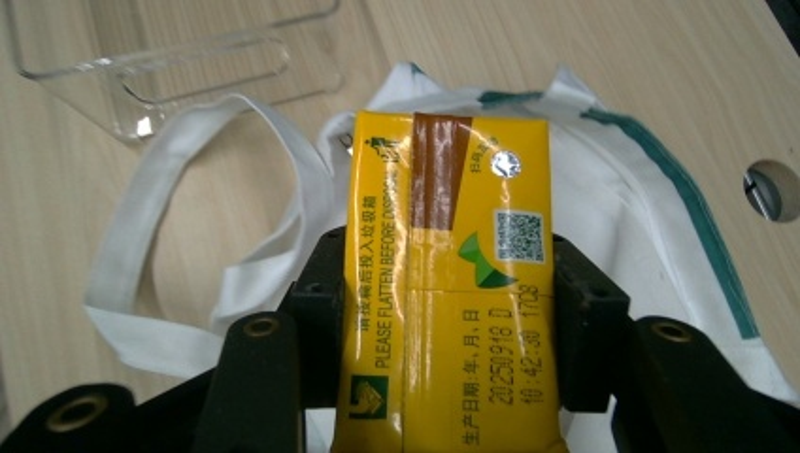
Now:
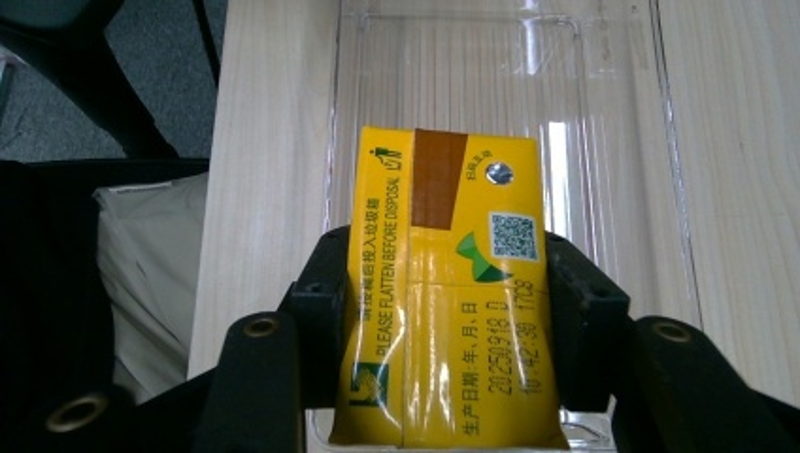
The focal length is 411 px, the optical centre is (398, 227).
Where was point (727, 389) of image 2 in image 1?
on the gripper
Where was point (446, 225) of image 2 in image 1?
moved
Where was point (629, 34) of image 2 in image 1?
out of view
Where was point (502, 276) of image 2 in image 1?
moved
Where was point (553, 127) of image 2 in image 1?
out of view
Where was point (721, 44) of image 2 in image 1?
out of view
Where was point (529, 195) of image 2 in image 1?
moved
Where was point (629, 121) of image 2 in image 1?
out of view
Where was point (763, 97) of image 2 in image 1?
out of view
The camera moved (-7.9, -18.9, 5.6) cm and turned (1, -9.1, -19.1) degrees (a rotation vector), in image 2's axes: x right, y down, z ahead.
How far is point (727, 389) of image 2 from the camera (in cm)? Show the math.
Match in image 1: it moves with the camera, so can't triangulate
Depth by eye: about 5.4 cm
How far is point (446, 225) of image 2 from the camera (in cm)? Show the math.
Match in image 1: it moved, so can't triangulate
Depth by eye: about 8.7 cm
